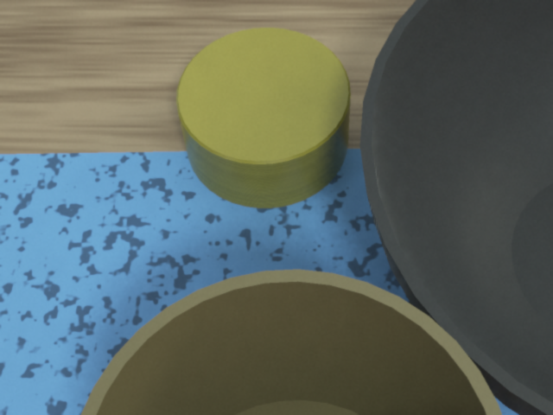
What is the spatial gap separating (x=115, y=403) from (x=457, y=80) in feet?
0.505

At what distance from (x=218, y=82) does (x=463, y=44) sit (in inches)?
3.18

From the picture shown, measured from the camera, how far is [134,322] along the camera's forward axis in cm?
27.0

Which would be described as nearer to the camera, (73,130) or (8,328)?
(8,328)

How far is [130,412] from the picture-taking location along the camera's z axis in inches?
7.50

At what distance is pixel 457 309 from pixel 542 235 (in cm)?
5.0

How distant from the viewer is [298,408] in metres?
0.249

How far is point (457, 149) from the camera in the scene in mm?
276

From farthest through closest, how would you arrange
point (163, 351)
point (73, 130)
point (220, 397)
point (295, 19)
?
point (295, 19)
point (73, 130)
point (220, 397)
point (163, 351)

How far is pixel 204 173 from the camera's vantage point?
28.6cm

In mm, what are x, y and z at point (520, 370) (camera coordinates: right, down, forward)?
(69, 46, 240)

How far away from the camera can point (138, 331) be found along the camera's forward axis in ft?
0.589

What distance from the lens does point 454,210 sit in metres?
0.271

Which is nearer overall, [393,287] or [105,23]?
[393,287]

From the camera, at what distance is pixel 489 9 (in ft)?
0.878

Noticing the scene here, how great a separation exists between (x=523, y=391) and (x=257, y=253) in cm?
11.6

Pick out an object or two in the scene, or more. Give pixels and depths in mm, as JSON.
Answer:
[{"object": "cylinder", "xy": [264, 117], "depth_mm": 275}]

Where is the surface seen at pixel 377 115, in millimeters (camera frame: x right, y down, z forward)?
(27, -25, 232)
